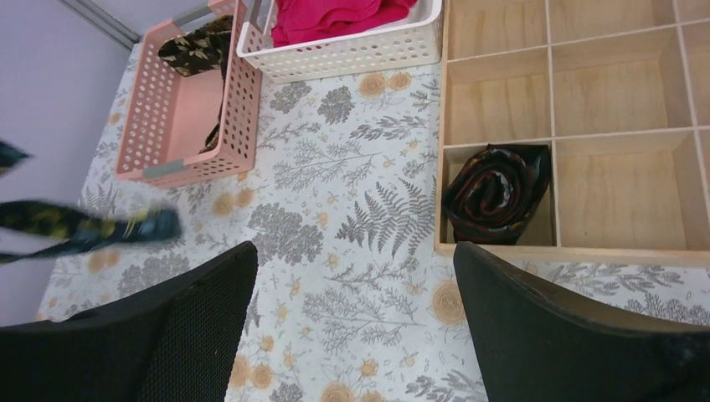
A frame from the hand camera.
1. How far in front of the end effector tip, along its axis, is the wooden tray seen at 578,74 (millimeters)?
292 millimeters
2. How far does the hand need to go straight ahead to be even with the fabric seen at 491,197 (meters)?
0.139 meters
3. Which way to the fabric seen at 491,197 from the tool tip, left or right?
Right
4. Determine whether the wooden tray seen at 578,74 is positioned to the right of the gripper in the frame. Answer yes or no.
Yes
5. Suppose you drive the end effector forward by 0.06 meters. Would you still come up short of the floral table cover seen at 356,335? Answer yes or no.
Yes
